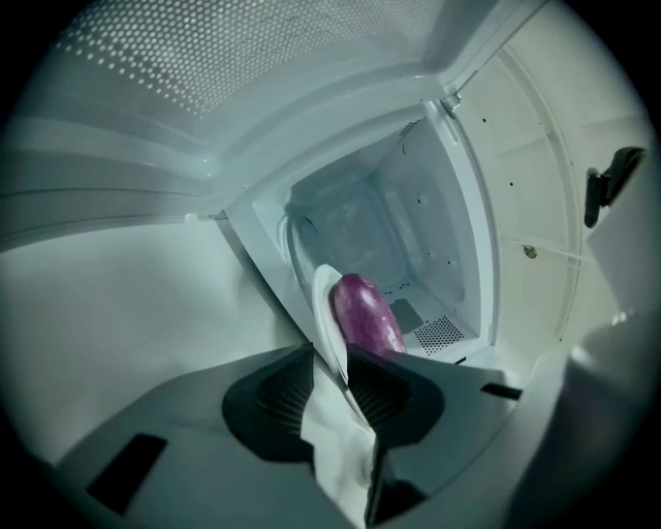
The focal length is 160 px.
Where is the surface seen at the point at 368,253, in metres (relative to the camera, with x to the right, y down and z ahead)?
(0.097, -0.034, 0.380)

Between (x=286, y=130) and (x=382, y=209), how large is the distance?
0.32 metres

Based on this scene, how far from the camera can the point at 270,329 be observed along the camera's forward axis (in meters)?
0.15

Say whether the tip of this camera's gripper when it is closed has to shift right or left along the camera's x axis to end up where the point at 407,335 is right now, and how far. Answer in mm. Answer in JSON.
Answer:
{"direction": "right", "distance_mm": 128}

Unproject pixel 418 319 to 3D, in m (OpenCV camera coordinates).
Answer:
(0.166, 0.097, 0.257)

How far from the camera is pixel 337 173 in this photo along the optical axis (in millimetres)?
245

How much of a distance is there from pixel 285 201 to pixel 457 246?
0.22 metres

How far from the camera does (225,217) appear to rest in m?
0.12

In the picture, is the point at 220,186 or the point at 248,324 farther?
the point at 248,324

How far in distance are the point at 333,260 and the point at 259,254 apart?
26.2 cm

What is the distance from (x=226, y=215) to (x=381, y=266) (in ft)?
1.15

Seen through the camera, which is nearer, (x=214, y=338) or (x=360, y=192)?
(x=214, y=338)

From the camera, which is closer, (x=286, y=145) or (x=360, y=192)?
(x=286, y=145)

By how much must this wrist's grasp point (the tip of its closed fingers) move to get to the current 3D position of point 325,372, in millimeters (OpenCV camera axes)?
(-13, 94, 85)

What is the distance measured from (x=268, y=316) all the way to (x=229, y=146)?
0.15 meters

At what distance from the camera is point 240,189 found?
0.10m

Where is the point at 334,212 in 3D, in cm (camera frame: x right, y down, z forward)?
(1.2, -13.0, 35.4)

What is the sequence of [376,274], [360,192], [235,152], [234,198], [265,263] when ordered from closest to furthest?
[235,152] < [234,198] < [265,263] < [360,192] < [376,274]

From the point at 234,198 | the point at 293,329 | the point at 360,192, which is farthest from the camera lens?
the point at 360,192

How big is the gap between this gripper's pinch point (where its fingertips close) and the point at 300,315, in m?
0.06

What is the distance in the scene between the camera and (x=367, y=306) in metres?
0.13

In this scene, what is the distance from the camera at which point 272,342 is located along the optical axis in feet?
0.46

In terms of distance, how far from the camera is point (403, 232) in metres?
0.33

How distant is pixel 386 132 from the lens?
0.11m

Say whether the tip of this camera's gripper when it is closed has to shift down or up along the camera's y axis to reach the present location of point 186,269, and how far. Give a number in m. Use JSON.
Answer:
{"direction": "up", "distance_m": 0.052}

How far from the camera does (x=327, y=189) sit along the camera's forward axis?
0.32m

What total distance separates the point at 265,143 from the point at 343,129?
5.9cm
